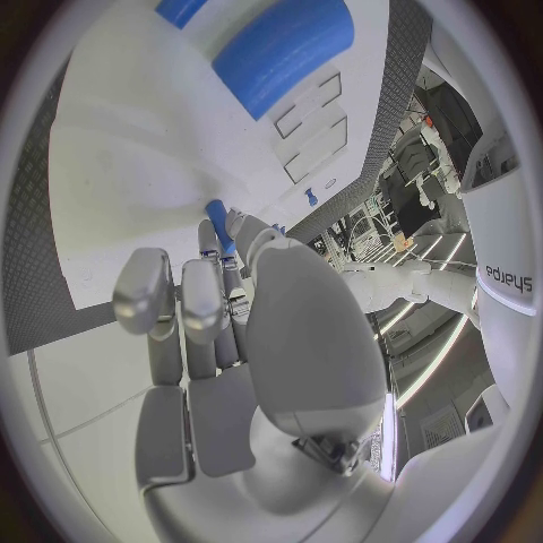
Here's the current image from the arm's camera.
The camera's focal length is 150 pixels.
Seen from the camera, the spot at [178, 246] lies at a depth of 16.8 cm.
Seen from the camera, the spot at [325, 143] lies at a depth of 13.0 cm.
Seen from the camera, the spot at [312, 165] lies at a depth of 15.8 cm.
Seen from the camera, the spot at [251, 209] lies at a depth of 19.6 cm.
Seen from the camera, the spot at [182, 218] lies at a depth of 13.7 cm.
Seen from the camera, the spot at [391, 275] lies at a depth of 36.9 cm.
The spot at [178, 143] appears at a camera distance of 7.8 cm.
